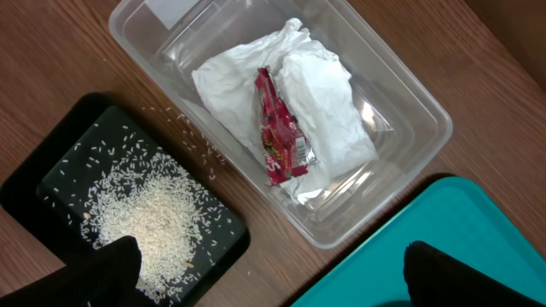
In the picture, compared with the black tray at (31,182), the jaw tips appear lower.
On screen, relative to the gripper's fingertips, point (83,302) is lower.
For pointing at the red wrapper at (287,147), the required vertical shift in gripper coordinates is down.
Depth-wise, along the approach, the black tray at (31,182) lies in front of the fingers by 23.2 centimeters.
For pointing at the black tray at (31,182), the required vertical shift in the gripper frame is down.
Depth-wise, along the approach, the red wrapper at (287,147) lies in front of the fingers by 22.1 centimeters.
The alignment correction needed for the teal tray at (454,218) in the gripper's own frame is 24.6 centimeters to the right and 17.3 centimeters down.
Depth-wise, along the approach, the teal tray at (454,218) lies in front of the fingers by 22.9 centimeters.
